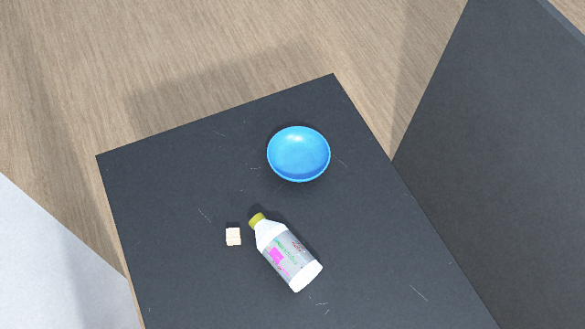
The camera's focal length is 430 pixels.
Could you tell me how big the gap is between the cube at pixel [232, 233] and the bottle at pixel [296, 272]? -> approx. 17 mm
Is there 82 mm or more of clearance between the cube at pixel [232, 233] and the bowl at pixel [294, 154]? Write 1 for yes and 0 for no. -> 1
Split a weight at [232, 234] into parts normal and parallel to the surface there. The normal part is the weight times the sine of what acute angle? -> approx. 90 degrees
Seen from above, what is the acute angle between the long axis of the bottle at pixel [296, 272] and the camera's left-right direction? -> approx. 49 degrees
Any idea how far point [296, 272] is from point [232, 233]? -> approx. 138 mm
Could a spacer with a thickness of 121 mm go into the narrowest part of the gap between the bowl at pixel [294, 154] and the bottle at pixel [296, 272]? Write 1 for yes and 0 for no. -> 0
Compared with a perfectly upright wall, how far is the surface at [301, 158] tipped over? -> approx. 90 degrees
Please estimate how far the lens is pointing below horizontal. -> approx. 61 degrees
